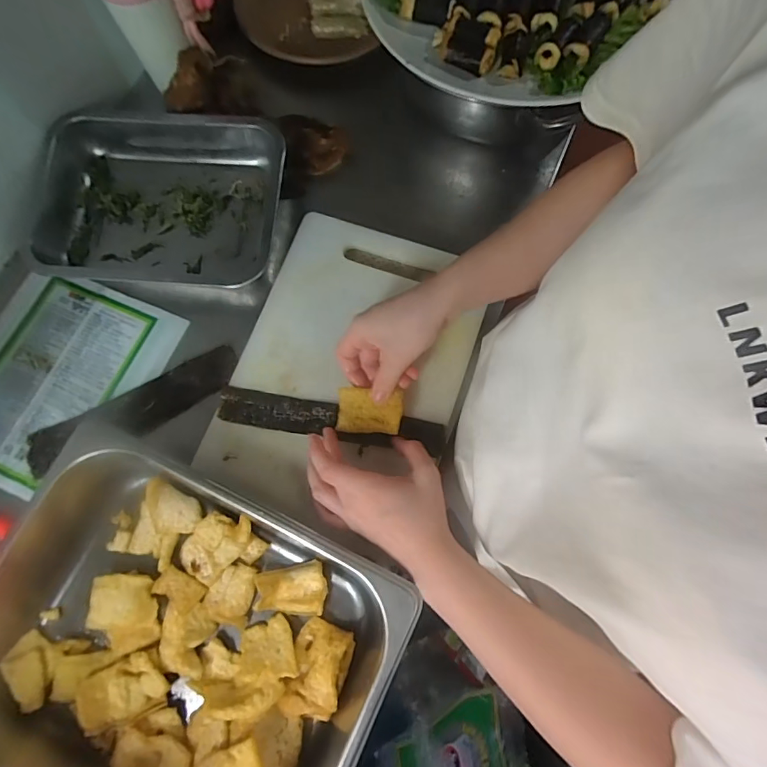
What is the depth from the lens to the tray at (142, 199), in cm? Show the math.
Opposite edges: (42, 197), (280, 197)
Physical size across the line of sight ≈ 25.5 cm
Size in pixels = 280 − 42 = 238 px
Focal length ≈ 460 px
Depth = focal length × physical size / size in pixels = 460 × 25.5 / 238 = 49.3 cm
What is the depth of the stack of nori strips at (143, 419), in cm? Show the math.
Opposite edges: (26, 461), (237, 363)
Physical size across the line of sight ≈ 22.9 cm
Size in pixels = √((237 − 26)² + (461 − 363)²) = 233 px
Depth = focal length × physical size / size in pixels = 460 × 22.9 / 233 = 45.2 cm
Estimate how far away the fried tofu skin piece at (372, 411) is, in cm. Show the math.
Opposite edges: (338, 410), (403, 410)
Physical size across the line of sight ≈ 6.0 cm
Size in pixels = 403 − 338 = 65 px
Depth = focal length × physical size / size in pixels = 460 × 6.0 / 65 = 42.5 cm
